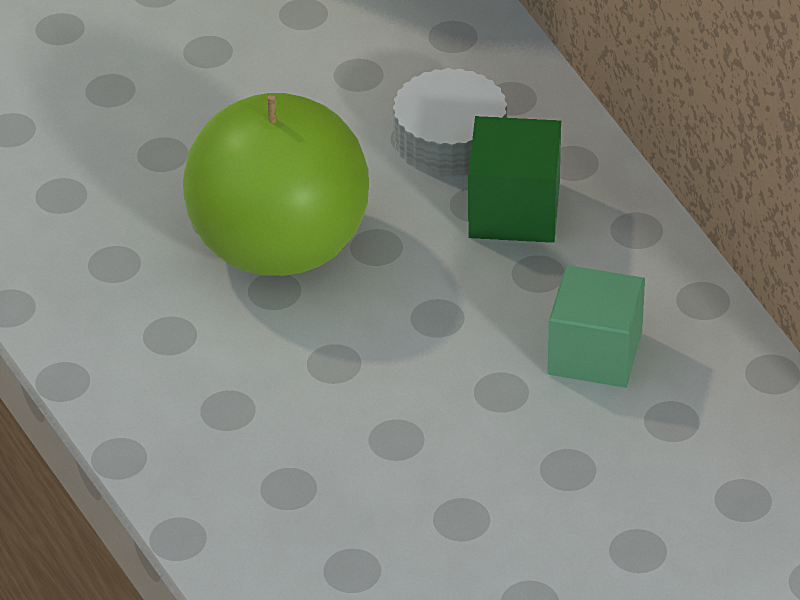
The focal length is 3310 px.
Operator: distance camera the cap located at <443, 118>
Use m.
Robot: 1.139
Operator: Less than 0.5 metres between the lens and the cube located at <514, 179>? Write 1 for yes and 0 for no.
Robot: 0
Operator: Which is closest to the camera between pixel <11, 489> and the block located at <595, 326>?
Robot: block located at <595, 326>
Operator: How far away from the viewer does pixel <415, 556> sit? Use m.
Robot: 1.020
